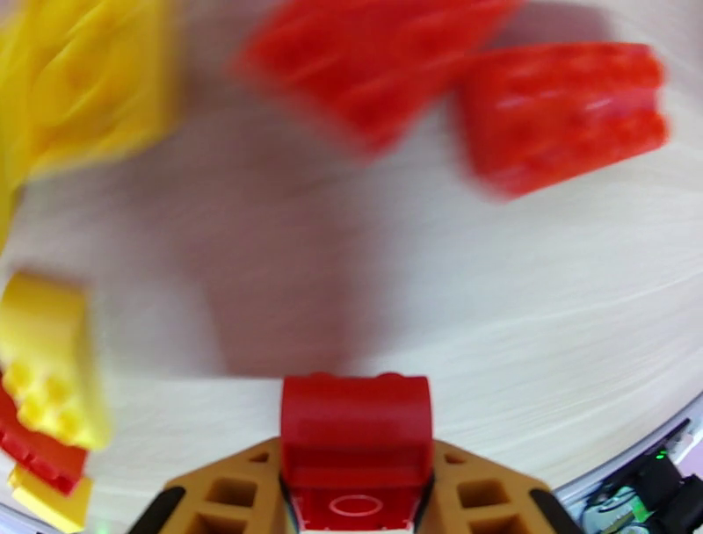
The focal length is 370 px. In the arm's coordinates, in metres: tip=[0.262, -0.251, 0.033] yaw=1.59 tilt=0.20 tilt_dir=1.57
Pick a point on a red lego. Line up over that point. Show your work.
Red lego: pixel (550, 113)
Spot straight below the gripper: (362, 455)
Error right in the image ≈ 0.039 m
Error up in the image ≈ 0.085 m
Image right, in the arm's axes = (cos(yaw), sin(yaw)) = (cos(1.59), sin(1.59)) = (-0.019, 1.000)
Image up, in the arm's axes = (-sin(yaw), cos(yaw)) = (-1.000, -0.019)
Move = error right * image right + error up * image up = 0.039 * (-0.019, 1.000) + 0.085 * (-1.000, -0.019) = (-0.086, 0.037) m
New position = tip + move = (0.262, -0.251) + (-0.086, 0.037) = (0.176, -0.214) m
Length of the move = sqrt((-0.086)^2 + 0.037^2) = 0.094 m
Lined up to begin with (within 0.02 m)? 0.094 >= 0.02, so no
